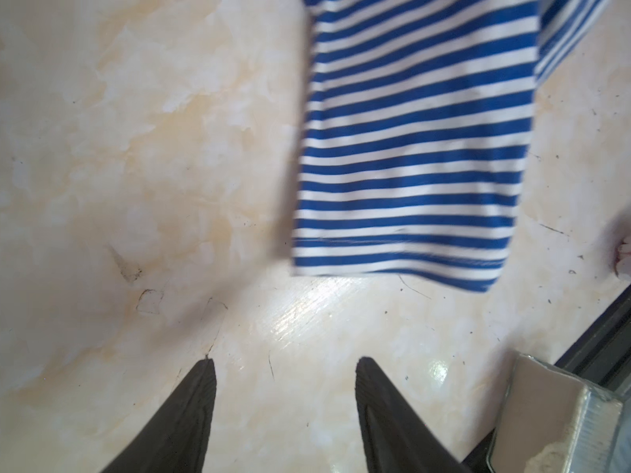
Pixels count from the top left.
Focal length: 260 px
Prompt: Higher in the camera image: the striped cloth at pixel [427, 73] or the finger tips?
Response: The striped cloth at pixel [427, 73]

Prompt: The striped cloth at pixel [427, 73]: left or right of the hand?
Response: Right

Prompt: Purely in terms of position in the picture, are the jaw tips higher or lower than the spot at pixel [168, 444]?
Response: Higher

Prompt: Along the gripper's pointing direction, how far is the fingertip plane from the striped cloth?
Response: 3 in

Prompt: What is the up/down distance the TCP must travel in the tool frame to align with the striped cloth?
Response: 4 in up

